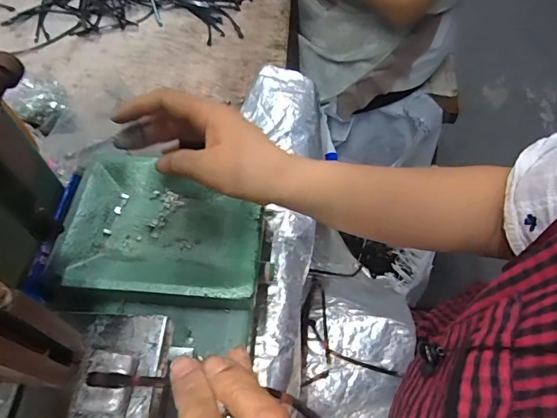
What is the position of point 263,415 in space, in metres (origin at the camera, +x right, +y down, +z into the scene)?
(-0.006, 0.080, 0.161)

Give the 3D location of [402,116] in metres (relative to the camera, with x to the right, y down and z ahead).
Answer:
(0.283, -0.211, 0.946)

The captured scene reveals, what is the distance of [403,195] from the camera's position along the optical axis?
0.335m

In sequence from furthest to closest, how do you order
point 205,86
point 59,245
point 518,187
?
point 205,86 > point 59,245 > point 518,187

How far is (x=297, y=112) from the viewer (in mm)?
548

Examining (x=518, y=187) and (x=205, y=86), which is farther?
(x=205, y=86)

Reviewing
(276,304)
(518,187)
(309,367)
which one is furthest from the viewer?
(309,367)

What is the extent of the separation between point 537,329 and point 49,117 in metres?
0.565

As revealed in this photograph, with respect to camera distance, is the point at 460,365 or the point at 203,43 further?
the point at 203,43

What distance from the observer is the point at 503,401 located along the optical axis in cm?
24.0

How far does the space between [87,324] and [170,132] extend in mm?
174

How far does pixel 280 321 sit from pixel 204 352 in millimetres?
88

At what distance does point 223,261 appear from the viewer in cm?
38.3

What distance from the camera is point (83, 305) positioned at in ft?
1.232

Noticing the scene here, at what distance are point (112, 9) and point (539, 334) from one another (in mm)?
733

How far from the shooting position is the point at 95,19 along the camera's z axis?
68.0 centimetres

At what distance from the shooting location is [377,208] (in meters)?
0.340

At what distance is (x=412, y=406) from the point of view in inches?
12.24

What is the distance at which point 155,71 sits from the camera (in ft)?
2.032

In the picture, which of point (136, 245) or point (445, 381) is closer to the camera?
point (445, 381)

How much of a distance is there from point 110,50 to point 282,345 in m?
0.522

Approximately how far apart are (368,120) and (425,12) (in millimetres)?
290

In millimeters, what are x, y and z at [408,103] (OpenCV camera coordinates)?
(294, -238, 939)
